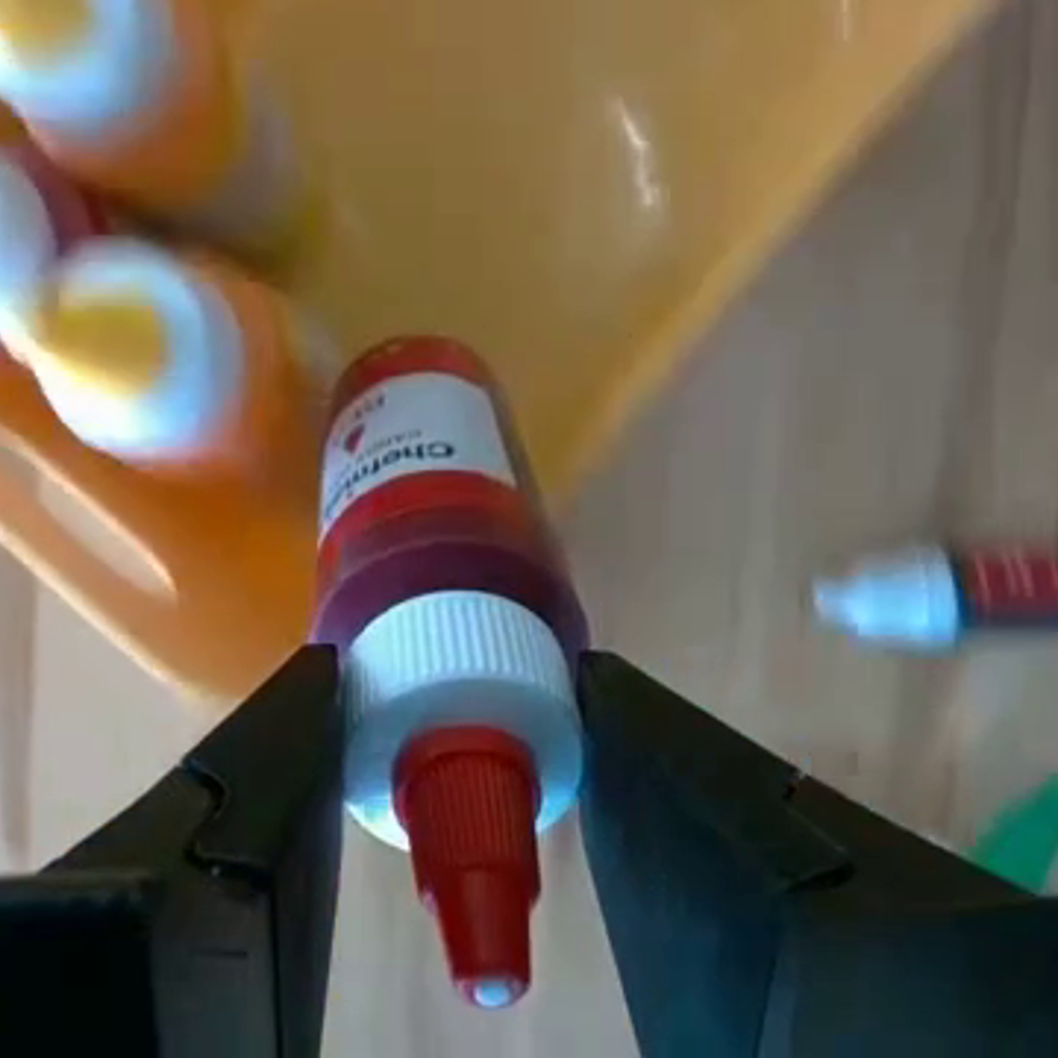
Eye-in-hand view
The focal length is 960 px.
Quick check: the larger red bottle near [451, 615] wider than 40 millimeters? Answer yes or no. no
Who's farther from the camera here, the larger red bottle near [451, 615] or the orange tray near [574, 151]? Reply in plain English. Of the larger red bottle near [451, 615] and the orange tray near [574, 151], the one farther from the camera is the orange tray.
